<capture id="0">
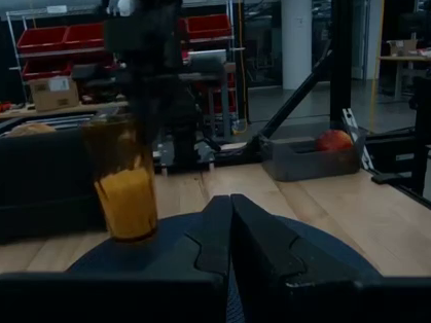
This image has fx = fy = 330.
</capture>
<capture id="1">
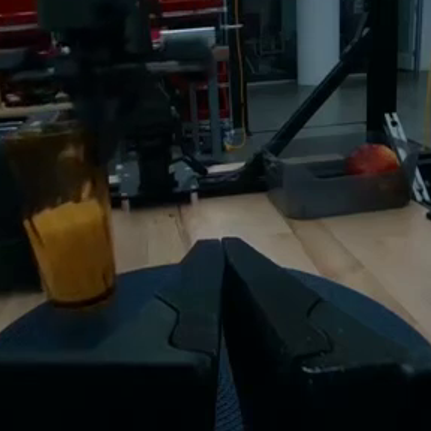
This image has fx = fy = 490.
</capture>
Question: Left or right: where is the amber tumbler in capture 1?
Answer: left

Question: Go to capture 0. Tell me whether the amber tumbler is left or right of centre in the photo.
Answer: left

